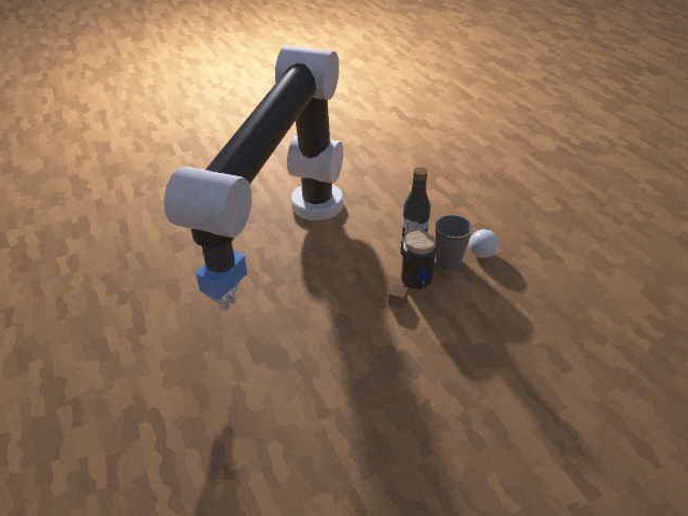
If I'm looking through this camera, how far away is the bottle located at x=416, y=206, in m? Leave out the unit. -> 1.32
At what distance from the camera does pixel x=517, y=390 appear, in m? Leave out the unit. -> 1.14
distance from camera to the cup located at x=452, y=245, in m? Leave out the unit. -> 1.33
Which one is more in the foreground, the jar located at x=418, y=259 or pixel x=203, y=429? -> pixel x=203, y=429
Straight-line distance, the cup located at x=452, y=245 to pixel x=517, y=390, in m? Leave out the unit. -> 0.35
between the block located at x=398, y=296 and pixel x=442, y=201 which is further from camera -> pixel x=442, y=201
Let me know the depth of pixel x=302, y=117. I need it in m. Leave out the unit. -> 1.36
